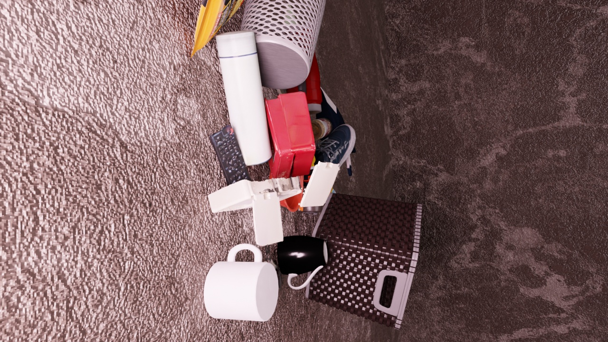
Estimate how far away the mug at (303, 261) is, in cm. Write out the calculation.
Endpoints: (302, 235), (302, 288)
Actual size ≈ 11.8 cm
Size in the image = 288 − 235 = 53 px
Focal length ≈ 440 px
Depth = focal length × actual size / size in the image = 440 × 11.8 / 53 = 98.0 cm
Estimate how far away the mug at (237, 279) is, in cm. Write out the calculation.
Endpoints: (242, 243), (242, 320)
Actual size ≈ 12.6 cm
Size in the image = 320 − 243 = 77 px
Depth = focal length × actual size / size in the image = 440 × 12.6 / 77 = 72.0 cm
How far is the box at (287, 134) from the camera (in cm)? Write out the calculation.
Endpoints: (288, 93), (293, 176)
Actual size ≈ 16.3 cm
Size in the image = √((293 − 288)² + (176 − 93)²) = 83 px
Depth = focal length × actual size / size in the image = 440 × 16.3 / 83 = 86.4 cm
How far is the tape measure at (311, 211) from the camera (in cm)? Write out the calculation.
Endpoints: (298, 210), (322, 209)
Actual size ≈ 6.1 cm
Size in the image = √((322 − 298)² + (210 − 209)²) = 24 px
Depth = focal length × actual size / size in the image = 440 × 6.1 / 24 = 111.8 cm
